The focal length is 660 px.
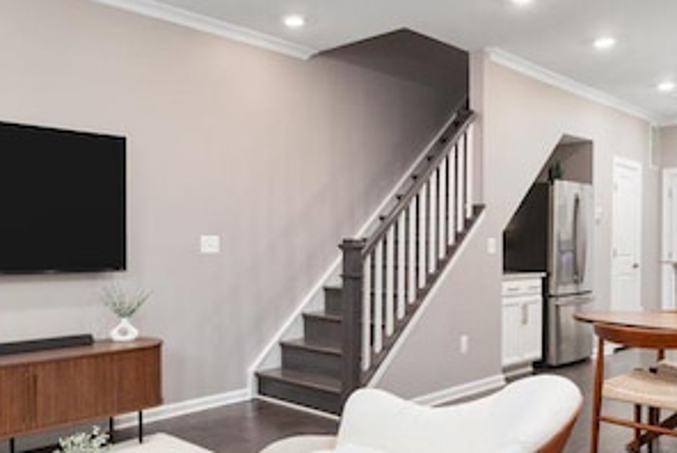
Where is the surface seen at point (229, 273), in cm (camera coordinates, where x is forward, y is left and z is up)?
(489, 83, -36)

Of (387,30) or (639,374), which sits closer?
(639,374)

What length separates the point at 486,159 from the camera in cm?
543

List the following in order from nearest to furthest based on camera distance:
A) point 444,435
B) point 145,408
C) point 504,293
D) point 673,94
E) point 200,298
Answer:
point 444,435 < point 145,408 < point 200,298 < point 504,293 < point 673,94

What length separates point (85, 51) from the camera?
4042 millimetres

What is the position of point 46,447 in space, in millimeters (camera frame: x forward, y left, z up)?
(3748, 1739, -1314)

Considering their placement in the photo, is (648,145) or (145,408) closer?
(145,408)

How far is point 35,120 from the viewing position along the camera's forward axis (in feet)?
12.5

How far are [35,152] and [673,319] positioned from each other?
12.7 ft

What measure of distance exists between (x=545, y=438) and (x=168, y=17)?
3.66 metres

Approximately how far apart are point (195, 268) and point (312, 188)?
1376 mm

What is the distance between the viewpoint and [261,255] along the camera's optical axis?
514cm

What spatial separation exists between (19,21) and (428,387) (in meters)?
3.72

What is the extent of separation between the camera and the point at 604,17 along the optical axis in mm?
4770

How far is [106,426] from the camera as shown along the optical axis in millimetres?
4034

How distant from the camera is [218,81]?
4.81 m

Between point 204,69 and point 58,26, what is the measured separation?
110cm

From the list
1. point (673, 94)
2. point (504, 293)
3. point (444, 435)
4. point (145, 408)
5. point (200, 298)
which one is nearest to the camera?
point (444, 435)

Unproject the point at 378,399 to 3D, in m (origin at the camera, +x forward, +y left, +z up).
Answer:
(2.66, -0.15, -0.70)

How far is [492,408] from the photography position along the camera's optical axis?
2437 millimetres

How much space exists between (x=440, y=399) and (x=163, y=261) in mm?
2340

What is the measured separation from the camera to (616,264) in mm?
7680

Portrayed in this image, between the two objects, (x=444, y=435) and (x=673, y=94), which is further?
(x=673, y=94)
